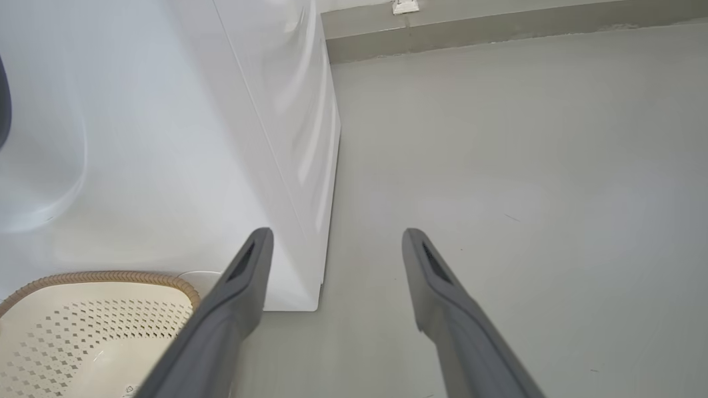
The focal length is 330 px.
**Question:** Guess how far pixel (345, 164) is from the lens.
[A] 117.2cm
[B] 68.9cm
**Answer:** [B]

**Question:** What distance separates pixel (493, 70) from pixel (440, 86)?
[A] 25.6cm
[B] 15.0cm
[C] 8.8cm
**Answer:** [B]

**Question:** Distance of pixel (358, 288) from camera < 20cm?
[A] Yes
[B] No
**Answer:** [B]

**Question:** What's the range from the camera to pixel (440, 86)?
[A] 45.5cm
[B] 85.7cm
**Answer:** [B]

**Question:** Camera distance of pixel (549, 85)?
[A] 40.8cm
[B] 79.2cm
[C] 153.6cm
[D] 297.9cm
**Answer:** [B]

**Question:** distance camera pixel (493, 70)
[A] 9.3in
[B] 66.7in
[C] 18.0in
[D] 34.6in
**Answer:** [D]

